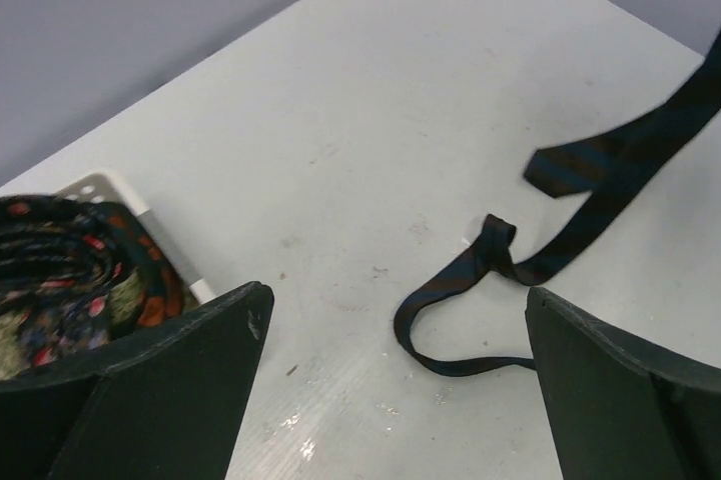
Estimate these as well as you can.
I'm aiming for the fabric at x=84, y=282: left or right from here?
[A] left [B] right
A
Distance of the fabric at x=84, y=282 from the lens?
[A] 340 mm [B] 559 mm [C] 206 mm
A
